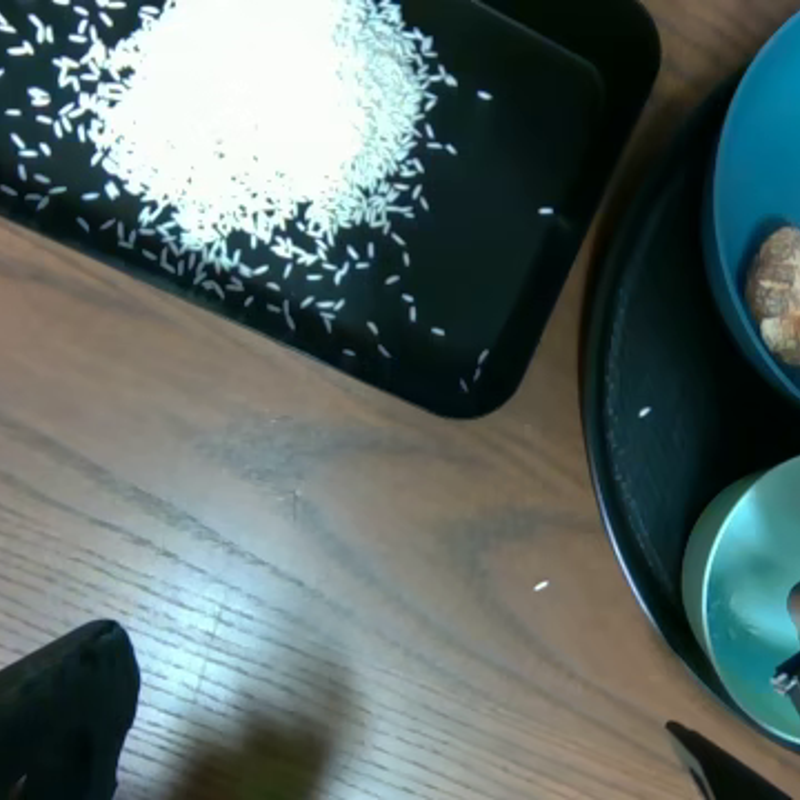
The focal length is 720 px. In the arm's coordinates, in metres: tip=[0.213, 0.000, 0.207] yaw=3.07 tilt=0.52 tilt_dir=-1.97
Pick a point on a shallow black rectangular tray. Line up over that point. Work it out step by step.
Shallow black rectangular tray: at (563, 58)
Spot straight below the gripper: (382, 493)
Error right in the image ≈ 0.078 m
Error up in the image ≈ 0.195 m
Image right, in the arm's axes = (cos(yaw), sin(yaw)) = (cos(3.07), sin(3.07)) = (-0.997, 0.072)
Image up, in the arm's axes = (-sin(yaw), cos(yaw)) = (-0.072, -0.997)
Move = error right · image right + error up · image up = 0.078 · (-0.997, 0.072) + 0.195 · (-0.072, -0.997) = (-0.092, -0.189) m
Goal = tip + move = (0.213, 0.000) + (-0.092, -0.189) = (0.121, -0.189) m
Length of the move = √((-0.092)² + (-0.189)²) = 0.210 m
Lined up before moving (within 0.02 m)? 0.210 ≥ 0.02, so no
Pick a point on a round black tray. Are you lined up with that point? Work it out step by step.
Round black tray: at (690, 423)
Spot straight below the gripper: (382, 493)
Error right in the image ≈ 0.138 m
Error up in the image ≈ 0.032 m
Image right, in the arm's axes = (cos(yaw), sin(yaw)) = (cos(3.07), sin(3.07)) = (-0.997, 0.072)
Image up, in the arm's axes = (-sin(yaw), cos(yaw)) = (-0.072, -0.997)
Move = error right · image right + error up · image up = 0.138 · (-0.997, 0.072) + 0.032 · (-0.072, -0.997) = (-0.140, -0.022) m
Goal = tip + move = (0.213, 0.000) + (-0.140, -0.022) = (0.073, -0.022) m
Length of the move = √((-0.140)² + (-0.022)²) = 0.142 m
Lined up (within 0.02 m)? 0.142 ≥ 0.02, so no
